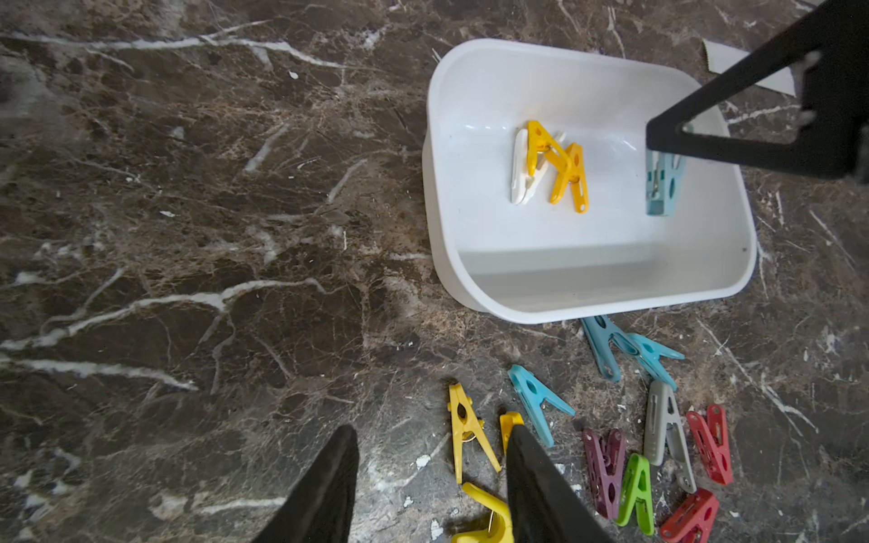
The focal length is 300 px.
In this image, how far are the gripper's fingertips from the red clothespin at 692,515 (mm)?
around 273 mm
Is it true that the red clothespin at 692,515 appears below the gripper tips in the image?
yes
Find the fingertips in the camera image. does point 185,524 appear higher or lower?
lower
